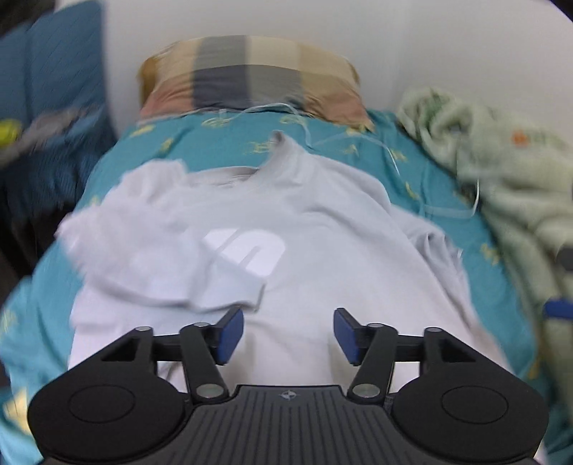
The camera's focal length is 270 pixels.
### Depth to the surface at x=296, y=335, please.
20.7 cm

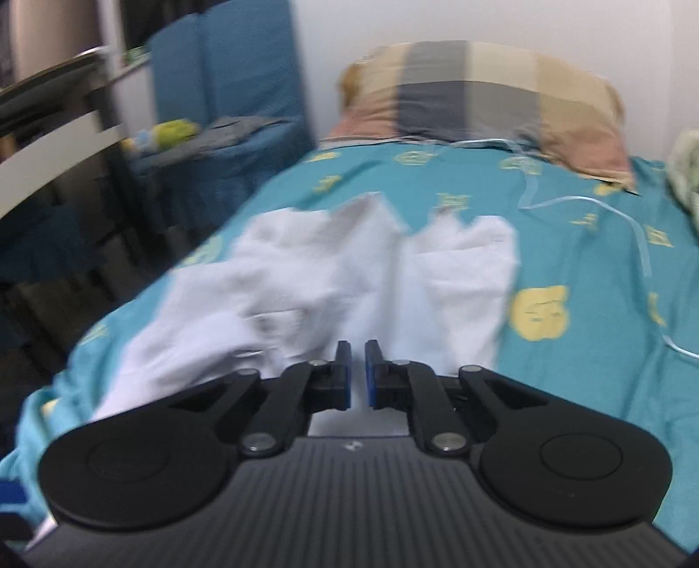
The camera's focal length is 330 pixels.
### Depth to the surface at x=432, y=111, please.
65.0 cm

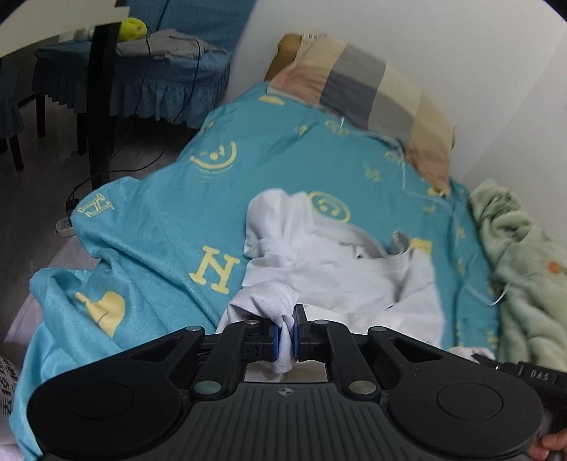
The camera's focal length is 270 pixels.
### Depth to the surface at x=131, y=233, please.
25.8 cm

